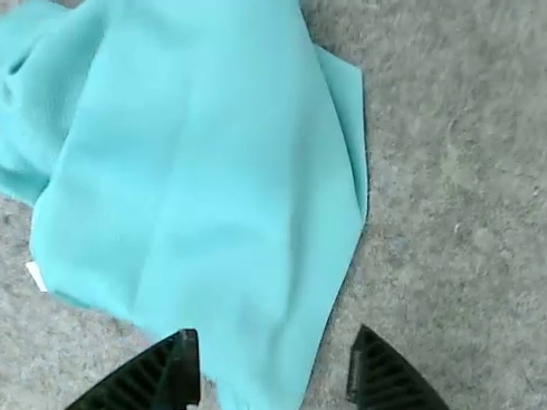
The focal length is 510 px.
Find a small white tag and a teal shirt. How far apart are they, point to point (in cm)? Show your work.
Small white tag: at (36, 276), depth ≈ 24.2 cm
Teal shirt: at (190, 201), depth ≈ 23.5 cm
Gap across the image ≈ 8.1 cm
Depth gap = 24.2 − 23.5 = 0.7 cm
Distance = √(gap across the image² + depth gap²) = √(8.1² + 0.7²) = 8.1 cm
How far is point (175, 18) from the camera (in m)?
0.217
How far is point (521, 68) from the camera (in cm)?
21.7
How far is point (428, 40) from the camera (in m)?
0.215
